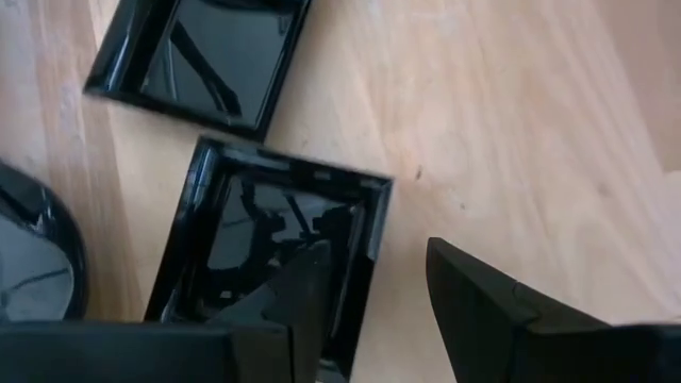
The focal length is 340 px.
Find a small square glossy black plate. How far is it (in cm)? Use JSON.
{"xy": [193, 60], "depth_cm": 11.7}
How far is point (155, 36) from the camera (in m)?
0.118
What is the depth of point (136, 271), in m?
0.115
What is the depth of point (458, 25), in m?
0.126
